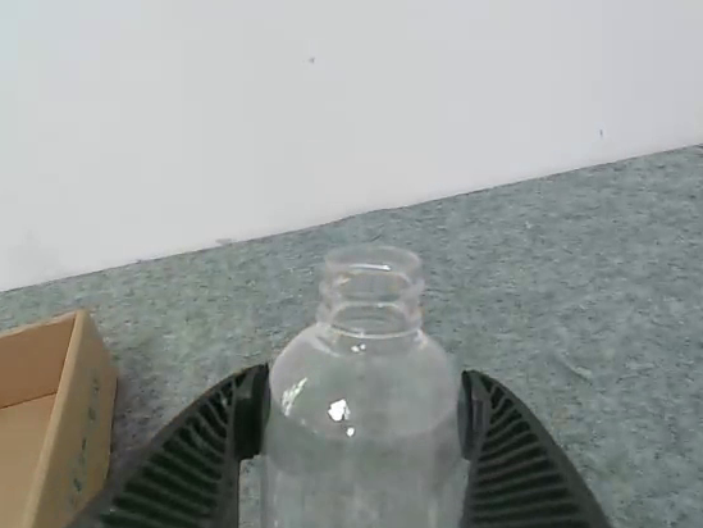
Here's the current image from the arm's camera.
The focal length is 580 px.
camera to the spot at (347,59) distance pls
Reply in plain English.
In camera coordinates, the spot at (347,59) has a depth of 42.1 centimeters.
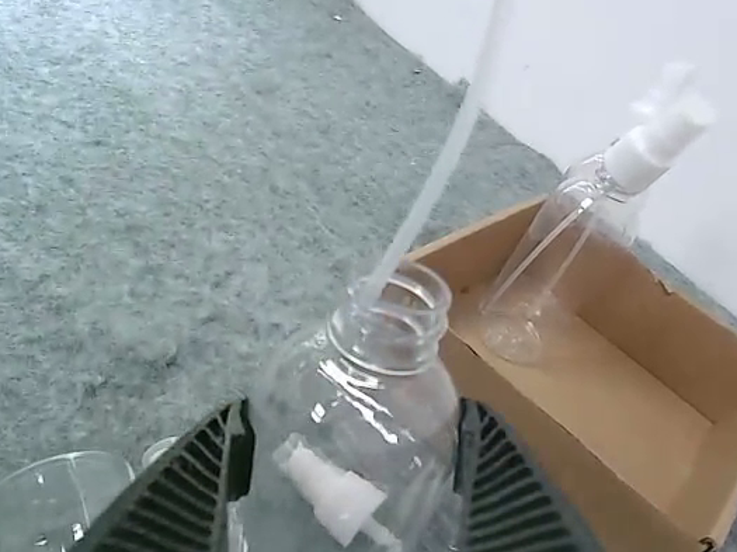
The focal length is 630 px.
camera to the upright bottle near (374,358) distance pls
Reply in plain English.
In camera coordinates, the upright bottle near (374,358) has a depth of 11.8 centimeters.
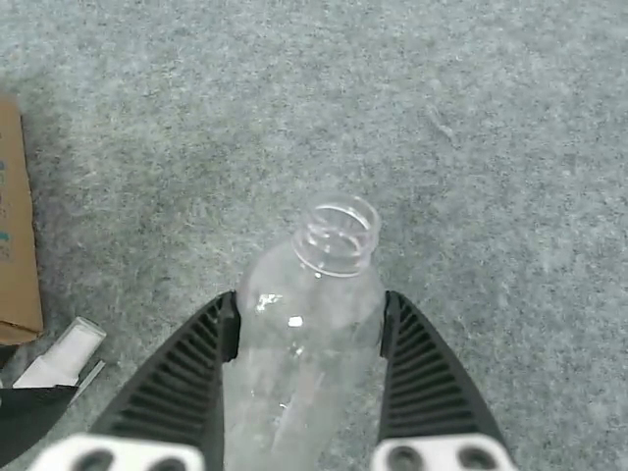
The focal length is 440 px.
camera to the open-necked bottle near (306,335) distance pls
Reply in plain English.
In camera coordinates, the open-necked bottle near (306,335) has a depth of 13.0 centimeters.
